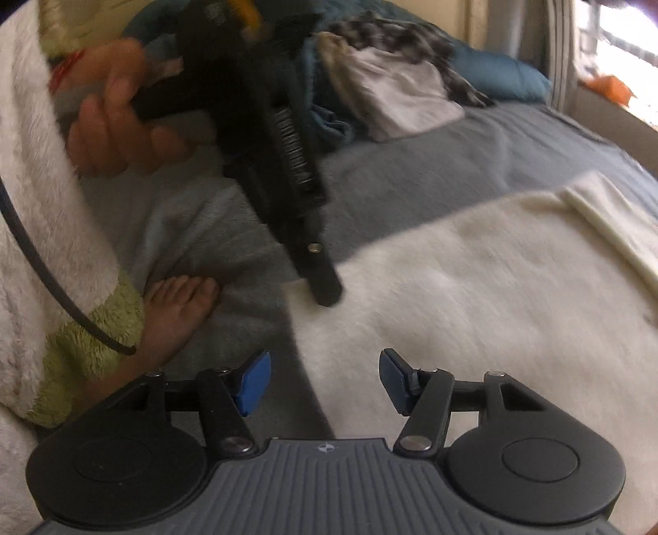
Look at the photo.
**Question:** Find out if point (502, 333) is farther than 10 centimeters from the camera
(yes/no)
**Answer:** Yes

